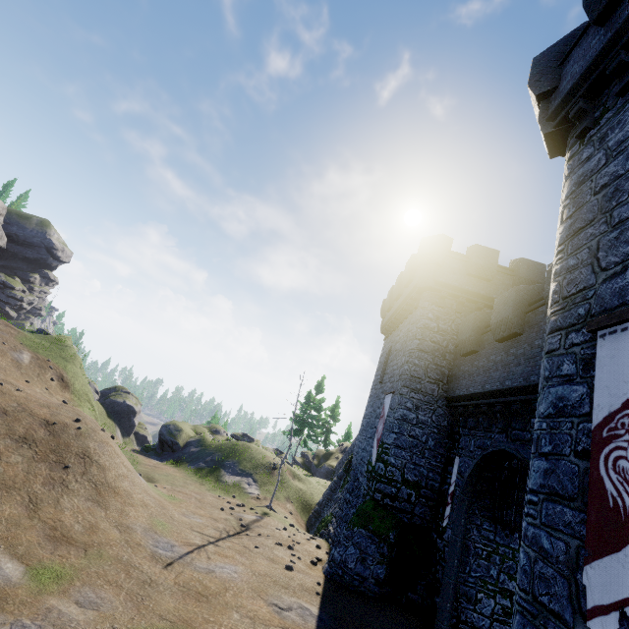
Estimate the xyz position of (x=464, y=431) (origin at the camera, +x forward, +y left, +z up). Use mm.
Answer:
(13891, -6620, -5187)

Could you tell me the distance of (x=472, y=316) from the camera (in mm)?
14523

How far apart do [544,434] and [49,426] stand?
54.5ft

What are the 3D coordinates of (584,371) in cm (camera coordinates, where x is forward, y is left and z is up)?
(505, -433, -91)

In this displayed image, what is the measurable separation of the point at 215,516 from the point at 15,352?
15.1 meters

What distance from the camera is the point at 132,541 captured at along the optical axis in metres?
10.2

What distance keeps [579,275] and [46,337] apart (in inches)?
1179

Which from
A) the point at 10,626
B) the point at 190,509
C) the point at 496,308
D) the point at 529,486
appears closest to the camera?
the point at 529,486

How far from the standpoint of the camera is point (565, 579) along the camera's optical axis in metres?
4.22

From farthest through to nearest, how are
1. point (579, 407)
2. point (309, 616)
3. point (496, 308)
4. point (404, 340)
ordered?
point (404, 340) → point (496, 308) → point (309, 616) → point (579, 407)

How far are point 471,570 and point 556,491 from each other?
9.61 m

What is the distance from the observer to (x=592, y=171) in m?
6.51

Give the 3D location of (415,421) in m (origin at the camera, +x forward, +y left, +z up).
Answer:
(15.45, -4.95, -5.24)

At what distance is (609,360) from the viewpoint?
4.55m

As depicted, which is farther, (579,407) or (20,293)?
(20,293)

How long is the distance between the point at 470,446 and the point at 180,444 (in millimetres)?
25871

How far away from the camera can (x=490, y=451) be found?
438 inches

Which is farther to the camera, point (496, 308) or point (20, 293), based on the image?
point (20, 293)

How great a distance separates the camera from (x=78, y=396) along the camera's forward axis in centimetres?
2002

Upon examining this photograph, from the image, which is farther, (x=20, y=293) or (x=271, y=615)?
(x=20, y=293)

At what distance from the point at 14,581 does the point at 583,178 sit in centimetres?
1524

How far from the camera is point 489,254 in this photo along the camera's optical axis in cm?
1728

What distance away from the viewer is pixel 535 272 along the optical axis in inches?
668
